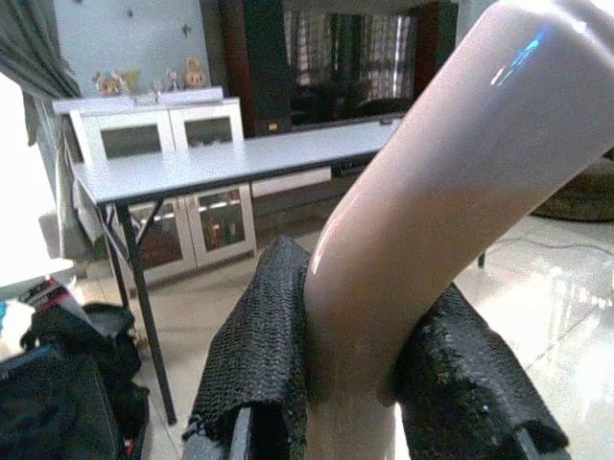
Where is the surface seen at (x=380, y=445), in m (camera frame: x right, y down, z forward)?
(0.016, 0.047, 0.082)

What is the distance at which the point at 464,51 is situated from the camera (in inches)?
2.39

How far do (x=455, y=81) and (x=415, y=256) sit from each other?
0.027 m

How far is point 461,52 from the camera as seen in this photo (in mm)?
61

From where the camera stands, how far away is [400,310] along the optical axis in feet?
0.206

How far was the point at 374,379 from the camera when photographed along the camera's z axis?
0.070m

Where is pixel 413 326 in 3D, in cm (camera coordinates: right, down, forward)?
(1.8, 1.7, 6.5)

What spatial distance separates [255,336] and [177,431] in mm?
1195

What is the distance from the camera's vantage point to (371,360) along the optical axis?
6.7cm

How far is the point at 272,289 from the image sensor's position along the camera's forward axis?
66 mm

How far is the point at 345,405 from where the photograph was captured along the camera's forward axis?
7.5 cm

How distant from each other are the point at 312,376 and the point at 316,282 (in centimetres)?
1.9

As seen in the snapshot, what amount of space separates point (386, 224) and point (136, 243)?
982 mm

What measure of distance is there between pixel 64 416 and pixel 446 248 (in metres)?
1.065

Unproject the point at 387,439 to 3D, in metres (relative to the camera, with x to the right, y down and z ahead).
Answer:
(0.017, 0.045, 0.081)

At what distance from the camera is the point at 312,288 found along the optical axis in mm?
68

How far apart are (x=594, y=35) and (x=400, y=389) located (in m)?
0.063

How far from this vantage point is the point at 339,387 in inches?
2.85
